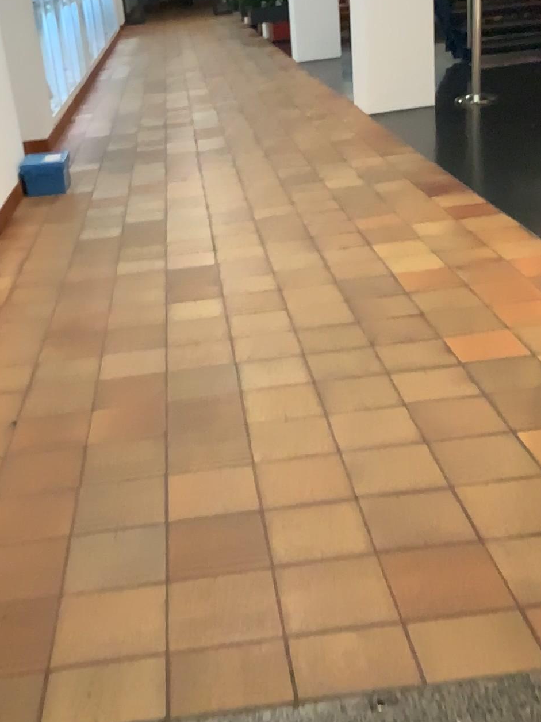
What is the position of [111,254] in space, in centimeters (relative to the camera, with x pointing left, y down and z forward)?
(82, -55, 468)

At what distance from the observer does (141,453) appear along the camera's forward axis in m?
2.78

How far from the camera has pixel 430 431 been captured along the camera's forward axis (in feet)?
8.97

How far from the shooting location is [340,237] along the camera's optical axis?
4.58 m

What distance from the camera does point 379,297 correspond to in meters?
3.78

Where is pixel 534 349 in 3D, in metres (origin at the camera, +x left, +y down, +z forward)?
(-0.90, -0.04, 3.17)

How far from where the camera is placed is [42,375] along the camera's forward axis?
3.37m

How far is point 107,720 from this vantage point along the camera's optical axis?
1839 millimetres

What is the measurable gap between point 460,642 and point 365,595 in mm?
241

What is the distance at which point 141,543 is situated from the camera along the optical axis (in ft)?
7.67

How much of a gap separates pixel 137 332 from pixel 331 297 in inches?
32.2

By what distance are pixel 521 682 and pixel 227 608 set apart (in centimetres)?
64

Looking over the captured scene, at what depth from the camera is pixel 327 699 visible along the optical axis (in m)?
1.82

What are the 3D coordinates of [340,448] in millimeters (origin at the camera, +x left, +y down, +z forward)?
(-202, 254, 2696)

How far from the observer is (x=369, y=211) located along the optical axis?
4947mm

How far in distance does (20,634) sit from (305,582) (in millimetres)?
650
